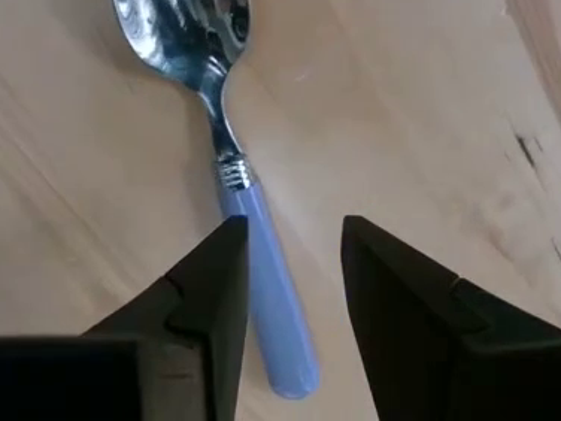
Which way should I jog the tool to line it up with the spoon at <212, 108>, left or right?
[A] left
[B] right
[A] left
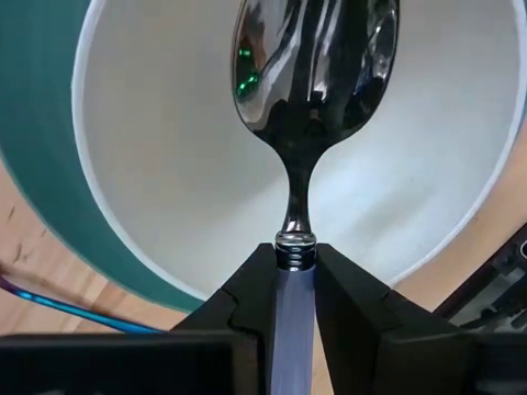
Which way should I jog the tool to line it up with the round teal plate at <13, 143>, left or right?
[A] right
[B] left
[B] left
